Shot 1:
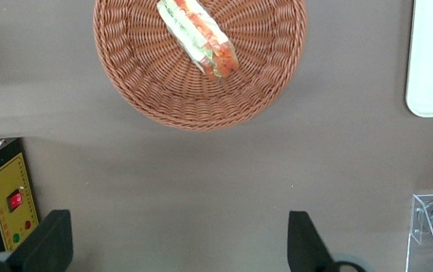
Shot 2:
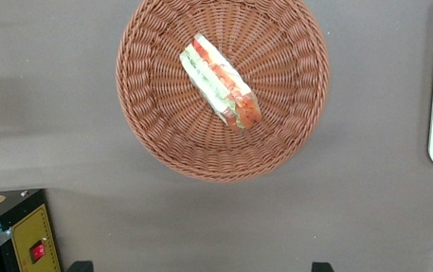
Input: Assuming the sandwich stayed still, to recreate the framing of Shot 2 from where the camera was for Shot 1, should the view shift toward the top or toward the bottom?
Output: toward the top
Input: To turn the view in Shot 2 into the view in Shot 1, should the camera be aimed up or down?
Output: down
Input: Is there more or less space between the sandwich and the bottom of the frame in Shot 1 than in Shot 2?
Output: more
